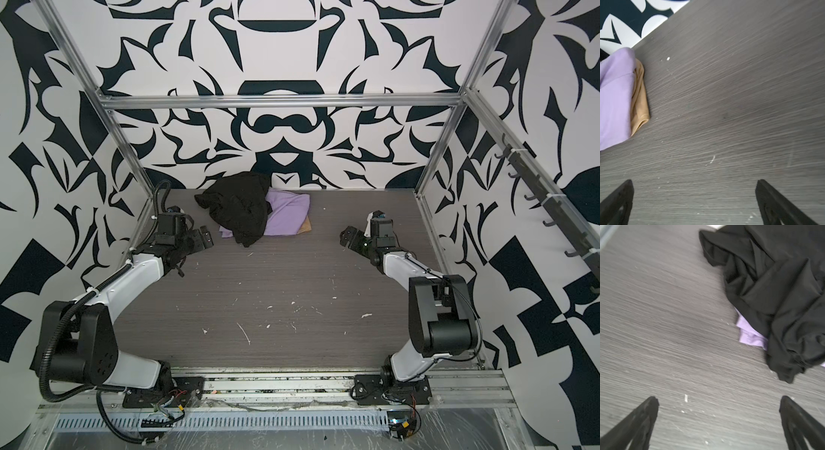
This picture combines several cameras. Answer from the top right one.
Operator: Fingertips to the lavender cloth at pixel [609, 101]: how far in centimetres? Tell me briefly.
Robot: About 26.8 centimeters.
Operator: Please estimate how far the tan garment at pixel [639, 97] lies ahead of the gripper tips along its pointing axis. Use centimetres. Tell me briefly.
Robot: 20.8 centimeters.
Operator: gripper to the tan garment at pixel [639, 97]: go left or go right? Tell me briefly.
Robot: Easy: left.
